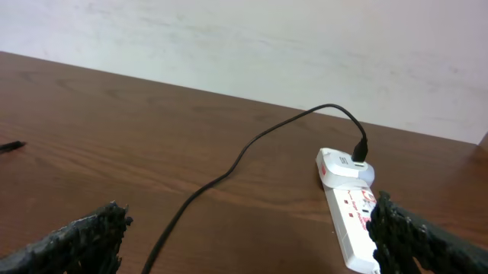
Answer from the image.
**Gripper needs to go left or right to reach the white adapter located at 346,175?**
Right, that's it.

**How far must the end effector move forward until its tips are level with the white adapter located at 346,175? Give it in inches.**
Close to 8.1 inches.

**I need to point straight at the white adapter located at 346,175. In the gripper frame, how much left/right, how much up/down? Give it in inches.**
The gripper should go 5.4 inches to the right and 4.5 inches down.

